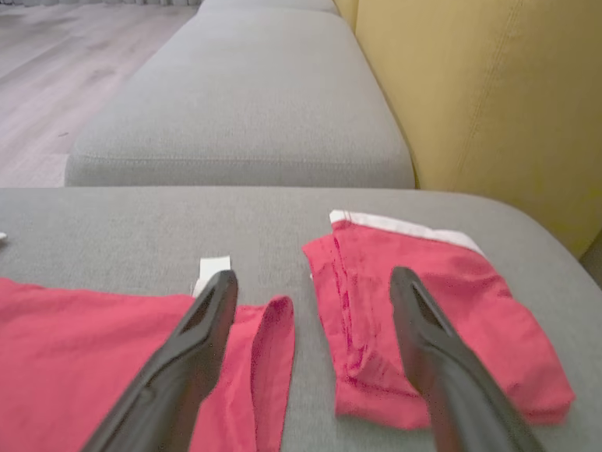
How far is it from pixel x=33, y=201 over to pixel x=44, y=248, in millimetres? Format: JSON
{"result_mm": 110}

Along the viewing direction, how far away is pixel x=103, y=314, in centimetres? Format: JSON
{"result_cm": 28}

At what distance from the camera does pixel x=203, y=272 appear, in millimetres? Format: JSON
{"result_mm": 321}

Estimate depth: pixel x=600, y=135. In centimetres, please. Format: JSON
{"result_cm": 50}

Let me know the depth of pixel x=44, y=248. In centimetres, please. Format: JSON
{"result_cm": 34}

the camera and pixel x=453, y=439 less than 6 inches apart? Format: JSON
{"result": true}

